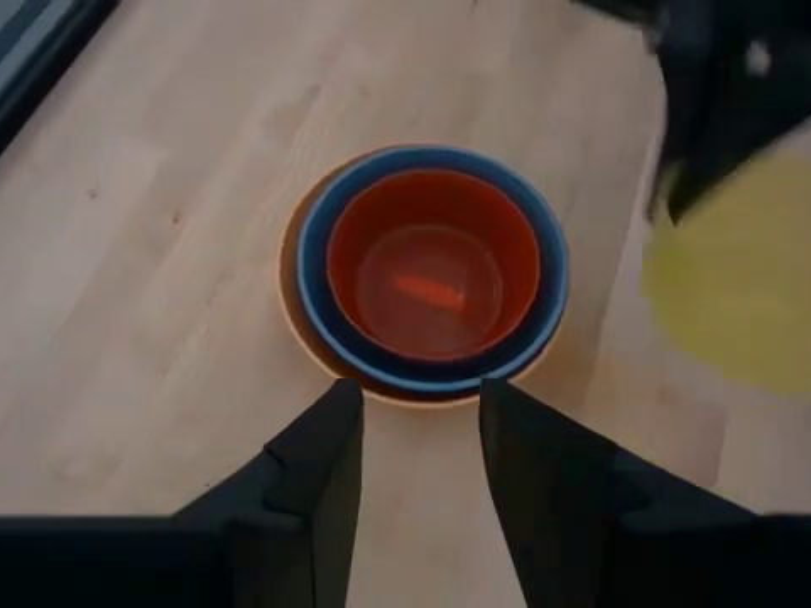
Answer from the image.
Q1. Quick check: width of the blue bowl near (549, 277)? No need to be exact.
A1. 161 mm

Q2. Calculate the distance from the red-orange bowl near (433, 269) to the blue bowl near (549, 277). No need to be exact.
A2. 87 mm

